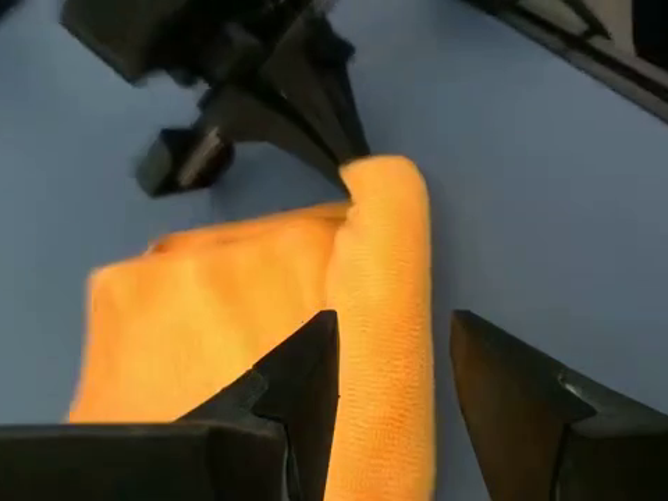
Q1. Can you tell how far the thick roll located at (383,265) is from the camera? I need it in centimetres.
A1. 19.2 centimeters.

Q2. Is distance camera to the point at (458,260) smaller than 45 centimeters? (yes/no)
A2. Yes.

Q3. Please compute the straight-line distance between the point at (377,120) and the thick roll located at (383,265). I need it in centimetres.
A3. 11.3 centimeters.

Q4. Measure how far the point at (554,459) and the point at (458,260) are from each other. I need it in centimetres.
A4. 16.4 centimeters.

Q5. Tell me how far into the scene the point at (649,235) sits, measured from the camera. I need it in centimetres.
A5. 18.6 centimeters.

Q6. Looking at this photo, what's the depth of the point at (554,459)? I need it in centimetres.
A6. 6.0 centimeters.

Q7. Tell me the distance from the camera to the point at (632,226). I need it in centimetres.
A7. 19.0 centimeters.

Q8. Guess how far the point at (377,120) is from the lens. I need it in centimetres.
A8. 26.8 centimeters.

